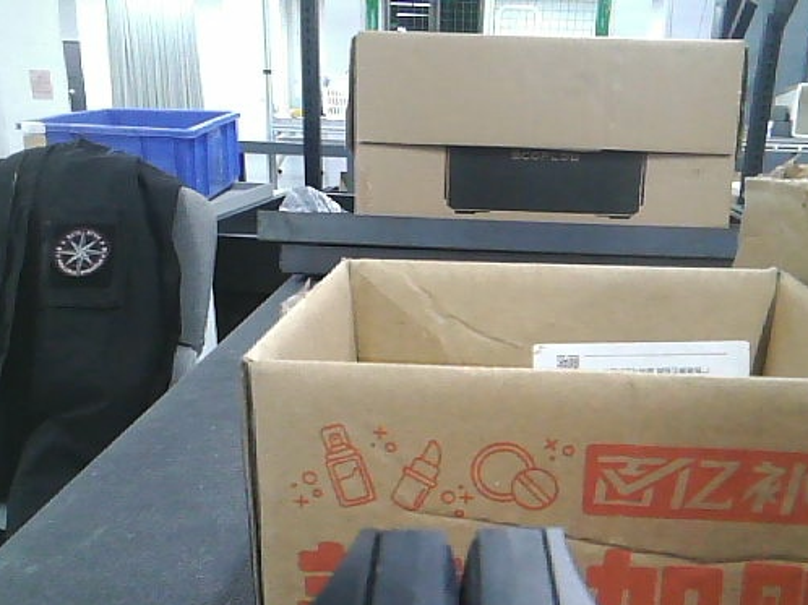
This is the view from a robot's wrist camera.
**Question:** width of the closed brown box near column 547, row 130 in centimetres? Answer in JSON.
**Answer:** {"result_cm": 19.4}

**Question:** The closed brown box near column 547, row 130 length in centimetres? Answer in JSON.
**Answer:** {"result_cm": 44.2}

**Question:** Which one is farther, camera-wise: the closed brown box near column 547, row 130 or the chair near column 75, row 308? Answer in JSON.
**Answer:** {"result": "chair"}

